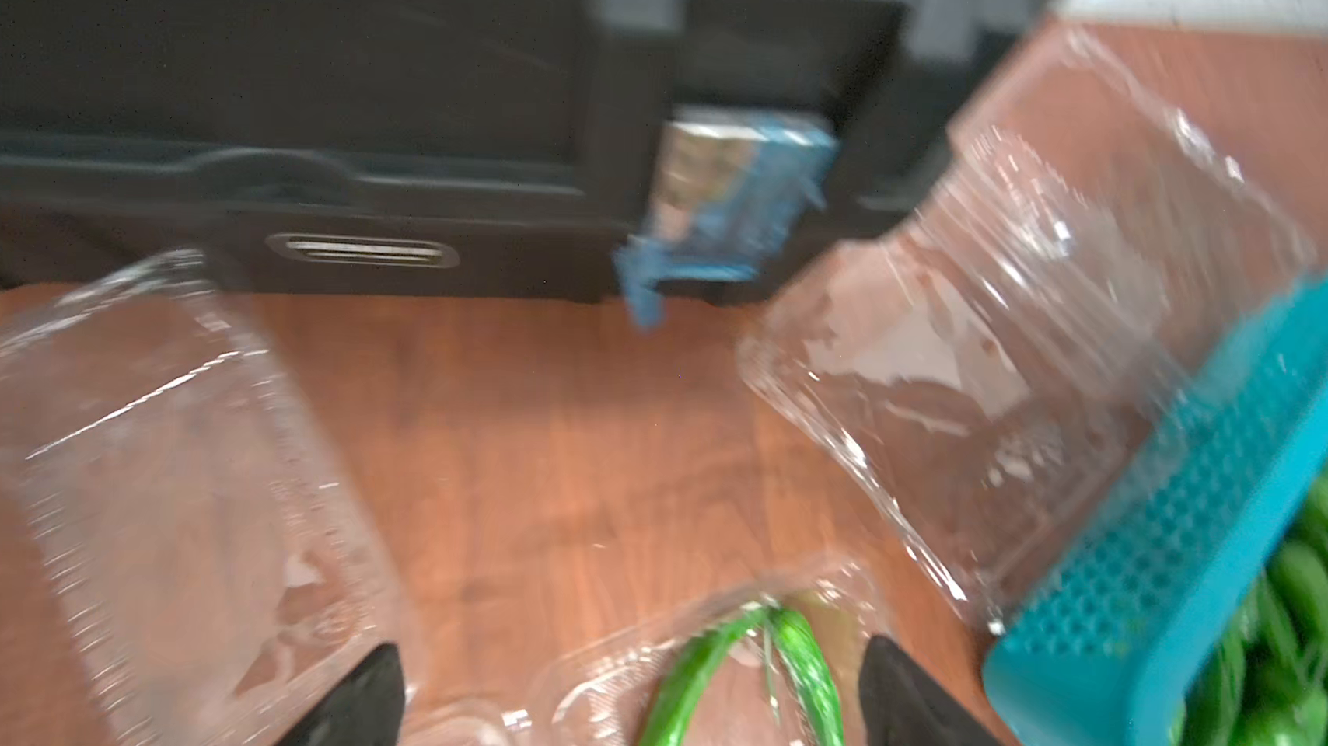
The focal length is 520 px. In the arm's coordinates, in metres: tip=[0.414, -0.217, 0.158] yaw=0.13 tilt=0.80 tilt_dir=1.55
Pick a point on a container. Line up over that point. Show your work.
Container: at (977, 346)
Where the gripper would land: (594, 581)
Gap right in the image ≈ 0.204 m
Gap up in the image ≈ 0.108 m
Image right, in the arm's axes = (cos(yaw), sin(yaw)) = (cos(0.13), sin(0.13)) = (0.992, 0.130)
Image up, in the arm's axes = (-sin(yaw), cos(yaw)) = (-0.130, 0.992)
Move = gap right * image right + gap up * image up = 0.204 * (0.992, 0.130) + 0.108 * (-0.130, 0.992) = (0.188, 0.134) m
New position = tip + move = (0.414, -0.217) + (0.188, 0.134) = (0.602, -0.083) m
Length of the move = sqrt(0.188^2 + 0.134^2) = 0.231 m
Lined up before the move (within 0.02 m)? 0.231 >= 0.02, so no
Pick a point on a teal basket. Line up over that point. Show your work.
Teal basket: at (1102, 653)
Where the gripper would land: (594, 581)
Gap right in the image ≈ 0.177 m
Gap up in the image ≈ -0.020 m
Image right, in the arm's axes = (cos(yaw), sin(yaw)) = (cos(0.13), sin(0.13)) = (0.992, 0.130)
Image up, in the arm's axes = (-sin(yaw), cos(yaw)) = (-0.130, 0.992)
Move = gap right * image right + gap up * image up = 0.177 * (0.992, 0.130) + (-0.020) * (-0.130, 0.992) = (0.178, 0.003) m
New position = tip + move = (0.414, -0.217) + (0.178, 0.003) = (0.592, -0.214) m
Length of the move = sqrt(0.178^2 + 0.003^2) = 0.178 m
Lined up before the move (within 0.02 m)? 0.178 >= 0.02, so no
